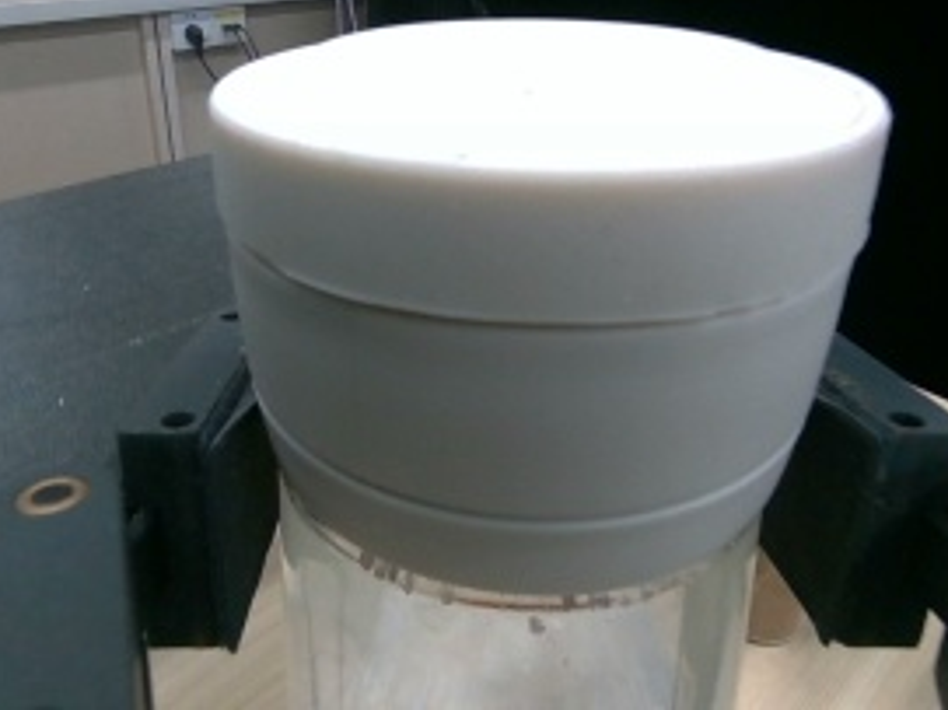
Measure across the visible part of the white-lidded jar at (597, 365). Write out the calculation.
Actual size ≈ 5.0 cm
Edge pixels: (250, 365), (823, 365)
Apparent size = 823 − 250 = 573 px
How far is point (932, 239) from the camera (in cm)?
96.9
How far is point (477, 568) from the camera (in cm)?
6.2
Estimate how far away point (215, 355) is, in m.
0.083
